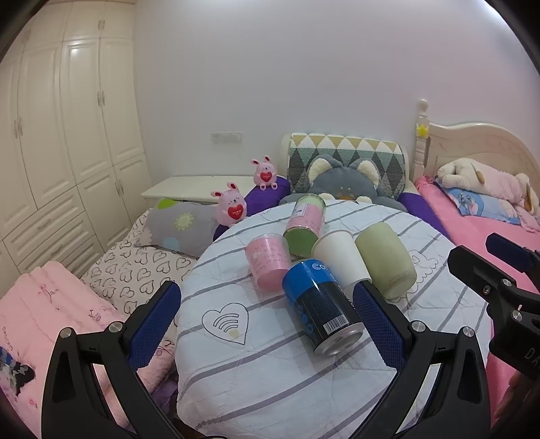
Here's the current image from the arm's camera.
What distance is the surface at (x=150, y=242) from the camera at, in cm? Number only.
110.1
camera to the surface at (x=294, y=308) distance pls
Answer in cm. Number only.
22.7
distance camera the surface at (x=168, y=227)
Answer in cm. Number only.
107.8
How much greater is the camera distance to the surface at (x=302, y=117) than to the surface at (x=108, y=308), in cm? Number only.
59.6
